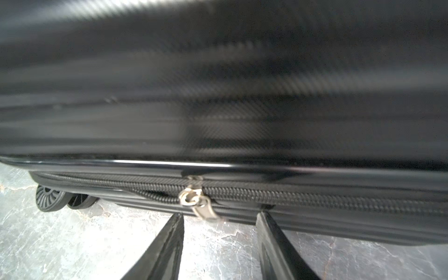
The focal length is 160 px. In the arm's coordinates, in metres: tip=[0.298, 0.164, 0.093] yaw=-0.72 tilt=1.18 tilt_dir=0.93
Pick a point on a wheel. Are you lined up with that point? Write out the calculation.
Wheel: pixel (50, 199)
Where the gripper would land, going straight down: (235, 248)
Offset right in the image: about -0.186 m
Offset up in the image: about 0.034 m
Image right, in the arm's axes = (cos(yaw), sin(yaw)) = (cos(-0.72), sin(-0.72)) = (0.752, -0.659)
Image up, in the arm's axes = (-sin(yaw), cos(yaw)) = (0.659, 0.752)
Move = offset right * image right + offset up * image up = -0.186 * (0.752, -0.659) + 0.034 * (0.659, 0.752) = (-0.117, 0.148) m
Target = tip + move = (0.298, 0.164) + (-0.117, 0.148) = (0.181, 0.312) m
Distance to move = sqrt((-0.117)^2 + 0.148^2) = 0.189 m
Lined up (within 0.02 m)? 0.189 >= 0.02, so no
